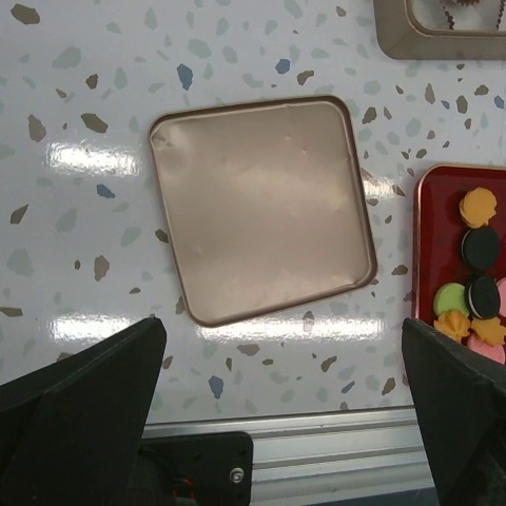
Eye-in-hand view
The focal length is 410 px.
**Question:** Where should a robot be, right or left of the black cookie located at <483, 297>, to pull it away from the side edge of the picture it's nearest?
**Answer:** left

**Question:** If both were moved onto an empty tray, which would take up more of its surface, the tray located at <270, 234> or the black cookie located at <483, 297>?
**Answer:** the tray

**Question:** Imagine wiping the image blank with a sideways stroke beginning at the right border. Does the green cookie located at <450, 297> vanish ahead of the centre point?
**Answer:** yes

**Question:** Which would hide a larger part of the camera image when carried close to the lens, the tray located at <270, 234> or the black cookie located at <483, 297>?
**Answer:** the tray

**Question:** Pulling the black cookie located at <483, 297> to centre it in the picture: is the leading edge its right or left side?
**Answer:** left

